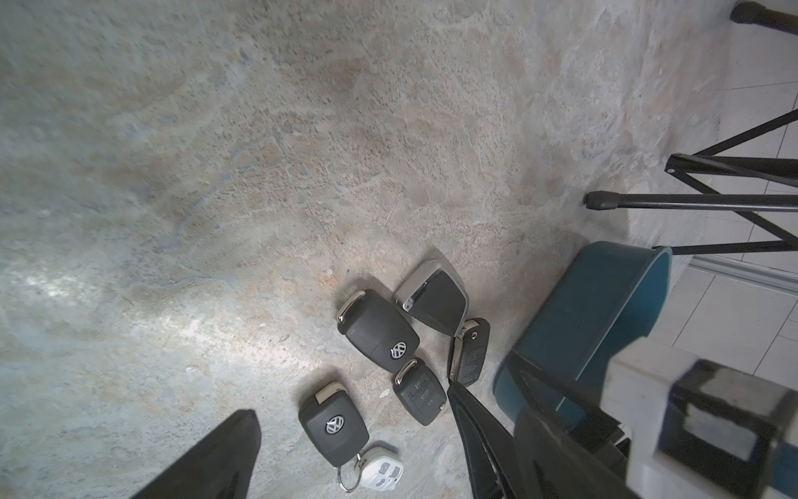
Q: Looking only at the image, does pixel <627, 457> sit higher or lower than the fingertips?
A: lower
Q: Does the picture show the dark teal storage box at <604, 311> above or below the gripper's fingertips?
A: above
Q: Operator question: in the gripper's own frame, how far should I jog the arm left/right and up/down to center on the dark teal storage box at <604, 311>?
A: 0.208 metres to the right / 0.072 metres down
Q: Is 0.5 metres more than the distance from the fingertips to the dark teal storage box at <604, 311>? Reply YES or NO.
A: YES
